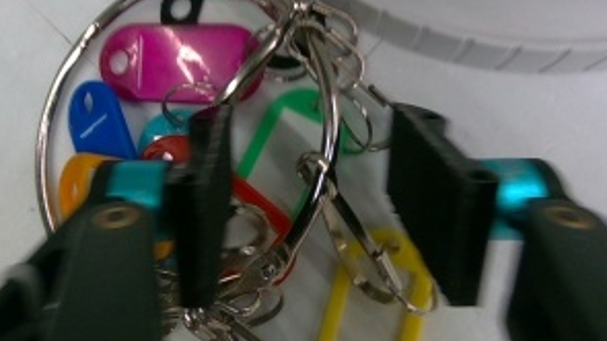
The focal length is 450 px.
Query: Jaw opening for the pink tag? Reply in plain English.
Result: Just about 2.1 centimetres.
